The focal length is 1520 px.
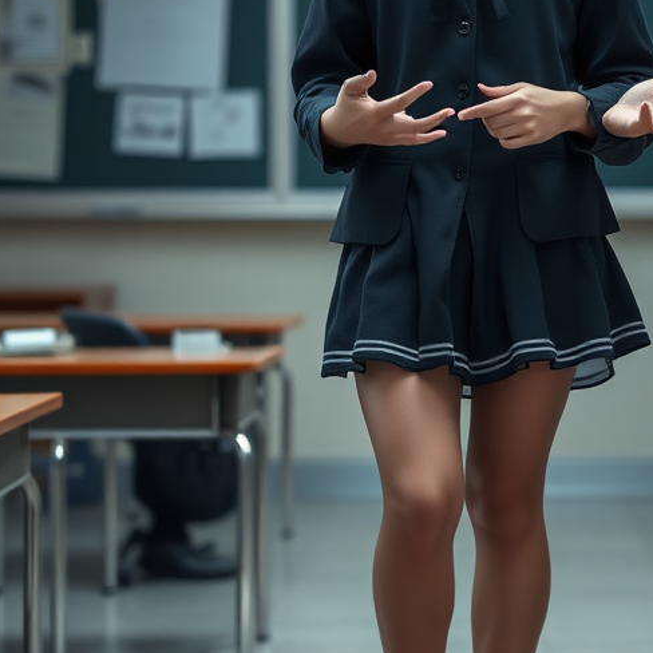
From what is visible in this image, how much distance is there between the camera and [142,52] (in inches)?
215

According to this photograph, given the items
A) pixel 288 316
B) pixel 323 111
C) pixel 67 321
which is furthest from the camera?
pixel 288 316

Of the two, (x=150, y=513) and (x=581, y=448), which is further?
(x=581, y=448)

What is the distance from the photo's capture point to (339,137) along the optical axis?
1915 millimetres

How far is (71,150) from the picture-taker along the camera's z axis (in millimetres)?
5536

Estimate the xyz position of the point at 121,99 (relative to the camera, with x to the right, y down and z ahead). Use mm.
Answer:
(-733, -813, 5499)

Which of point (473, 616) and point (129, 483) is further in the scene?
point (129, 483)

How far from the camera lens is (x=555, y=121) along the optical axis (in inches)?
73.8

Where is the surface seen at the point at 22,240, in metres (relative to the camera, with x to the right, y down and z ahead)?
(-1.09, -0.32, 5.62)

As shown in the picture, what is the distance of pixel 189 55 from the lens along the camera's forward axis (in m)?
5.46

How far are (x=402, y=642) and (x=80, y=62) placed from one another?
379 centimetres

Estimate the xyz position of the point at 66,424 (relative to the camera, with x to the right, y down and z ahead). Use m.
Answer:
(-0.51, 0.19, 3.11)

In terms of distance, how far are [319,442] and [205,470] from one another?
1507 mm

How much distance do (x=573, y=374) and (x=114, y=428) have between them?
1.26 meters

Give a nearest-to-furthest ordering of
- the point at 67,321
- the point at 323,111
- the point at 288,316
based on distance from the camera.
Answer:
the point at 323,111, the point at 67,321, the point at 288,316

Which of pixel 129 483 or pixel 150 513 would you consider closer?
pixel 150 513

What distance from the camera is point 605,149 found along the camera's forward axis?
1.95 meters

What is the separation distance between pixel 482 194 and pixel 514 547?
50cm

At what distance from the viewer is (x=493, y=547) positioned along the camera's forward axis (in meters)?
2.13

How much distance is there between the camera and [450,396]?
6.68 ft

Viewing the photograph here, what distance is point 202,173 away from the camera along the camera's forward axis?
5503 millimetres

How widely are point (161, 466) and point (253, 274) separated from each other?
61.1 inches

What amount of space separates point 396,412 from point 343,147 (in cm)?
35
